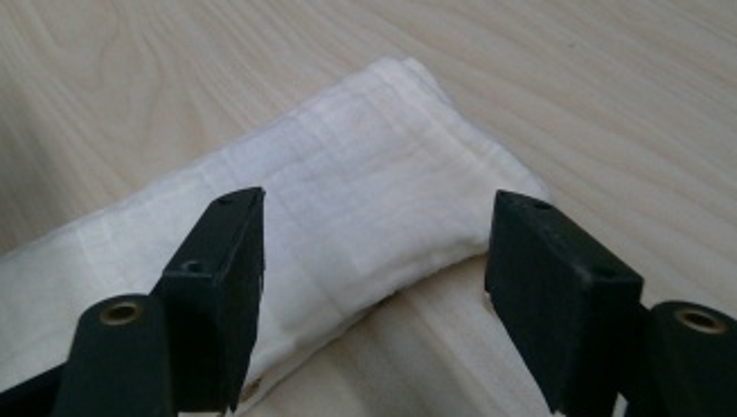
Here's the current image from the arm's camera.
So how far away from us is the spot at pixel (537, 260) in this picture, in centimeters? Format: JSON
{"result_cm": 8.3}
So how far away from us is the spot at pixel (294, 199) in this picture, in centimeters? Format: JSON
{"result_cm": 15.5}
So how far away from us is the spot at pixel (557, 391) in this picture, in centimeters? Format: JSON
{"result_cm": 7.7}
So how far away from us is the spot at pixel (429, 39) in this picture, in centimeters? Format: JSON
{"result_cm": 19.4}
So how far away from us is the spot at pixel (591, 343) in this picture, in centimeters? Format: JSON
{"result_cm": 7.3}
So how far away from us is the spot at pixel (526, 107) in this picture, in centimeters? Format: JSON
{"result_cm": 17.7}
